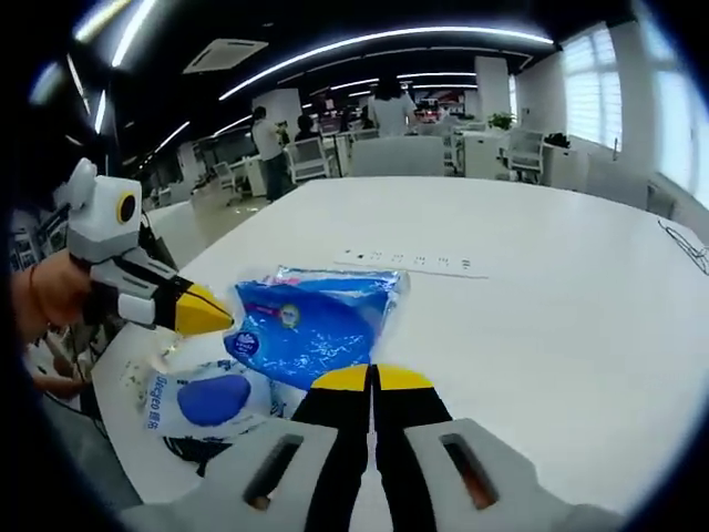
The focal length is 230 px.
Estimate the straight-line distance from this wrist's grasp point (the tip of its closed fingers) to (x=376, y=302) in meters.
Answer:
0.038

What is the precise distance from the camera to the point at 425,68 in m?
3.772

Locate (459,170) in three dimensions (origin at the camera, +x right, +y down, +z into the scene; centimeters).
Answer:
(122.4, -118.0, 274.5)

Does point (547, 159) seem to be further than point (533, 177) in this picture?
No

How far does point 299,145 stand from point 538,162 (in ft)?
10.072

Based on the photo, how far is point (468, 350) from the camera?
0.811 feet

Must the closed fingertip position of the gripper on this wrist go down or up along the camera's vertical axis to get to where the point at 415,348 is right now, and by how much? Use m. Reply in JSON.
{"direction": "down", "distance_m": 0.053}

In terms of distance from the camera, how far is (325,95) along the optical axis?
2756mm

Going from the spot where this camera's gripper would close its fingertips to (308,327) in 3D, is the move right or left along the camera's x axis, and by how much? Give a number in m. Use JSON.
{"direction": "left", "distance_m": 0.053}

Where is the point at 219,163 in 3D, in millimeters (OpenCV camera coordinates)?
(-2833, -1866, 3601)

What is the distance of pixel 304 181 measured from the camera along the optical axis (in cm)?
294.5

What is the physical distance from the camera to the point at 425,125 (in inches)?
102.89

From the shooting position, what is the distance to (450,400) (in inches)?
7.89

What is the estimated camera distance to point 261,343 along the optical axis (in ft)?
0.516

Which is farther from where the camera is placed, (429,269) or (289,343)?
(429,269)

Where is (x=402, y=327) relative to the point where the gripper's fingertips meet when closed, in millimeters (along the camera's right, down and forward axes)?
(37, 34, 169)

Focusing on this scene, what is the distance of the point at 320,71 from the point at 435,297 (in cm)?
565.1

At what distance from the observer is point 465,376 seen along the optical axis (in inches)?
8.67

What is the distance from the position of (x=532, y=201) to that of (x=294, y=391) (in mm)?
780

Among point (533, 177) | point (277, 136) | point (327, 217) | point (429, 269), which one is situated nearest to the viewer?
point (429, 269)

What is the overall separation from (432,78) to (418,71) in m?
0.358

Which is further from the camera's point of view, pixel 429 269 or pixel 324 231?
pixel 324 231

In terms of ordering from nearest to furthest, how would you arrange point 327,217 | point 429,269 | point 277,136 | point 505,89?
1. point 429,269
2. point 327,217
3. point 277,136
4. point 505,89

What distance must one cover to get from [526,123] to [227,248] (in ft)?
18.699

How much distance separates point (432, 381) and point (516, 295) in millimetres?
193

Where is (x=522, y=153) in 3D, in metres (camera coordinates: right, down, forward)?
(1.985, -1.351, 2.255)

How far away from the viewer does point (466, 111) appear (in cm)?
413.7
